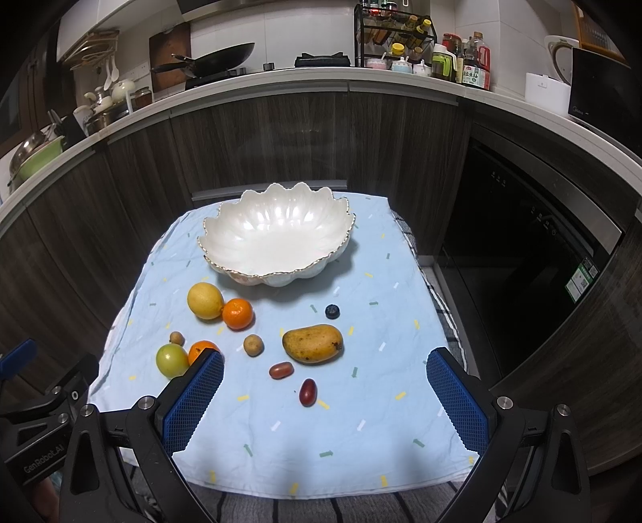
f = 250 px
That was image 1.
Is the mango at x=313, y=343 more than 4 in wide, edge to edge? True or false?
false
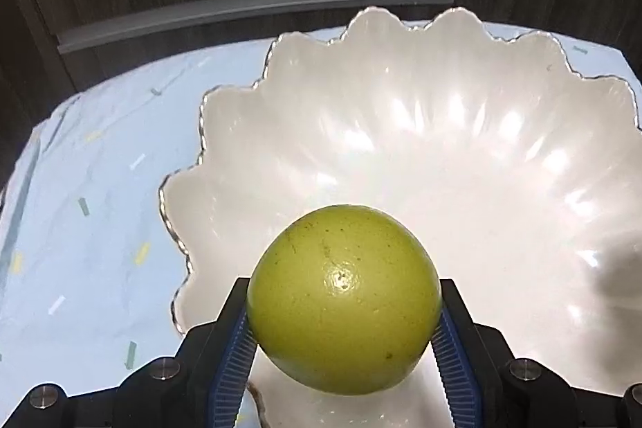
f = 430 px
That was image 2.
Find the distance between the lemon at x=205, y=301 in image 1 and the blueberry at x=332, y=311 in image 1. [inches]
I'd say 7.3 in.
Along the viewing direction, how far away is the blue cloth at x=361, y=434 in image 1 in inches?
Looks like 9.3 in.
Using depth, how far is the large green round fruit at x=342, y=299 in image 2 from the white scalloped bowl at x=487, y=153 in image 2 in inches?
About 8.7 in, straight-line.
